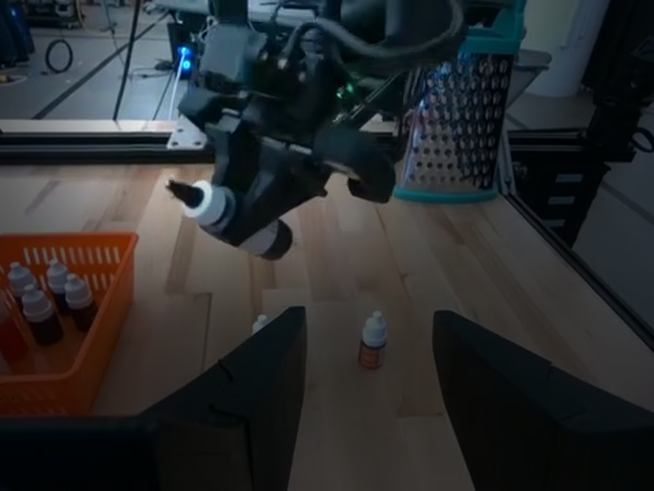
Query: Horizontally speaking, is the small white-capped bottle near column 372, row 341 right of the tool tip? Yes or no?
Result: yes
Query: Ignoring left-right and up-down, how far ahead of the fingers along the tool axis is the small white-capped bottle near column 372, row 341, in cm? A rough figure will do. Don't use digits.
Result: eighteen centimetres
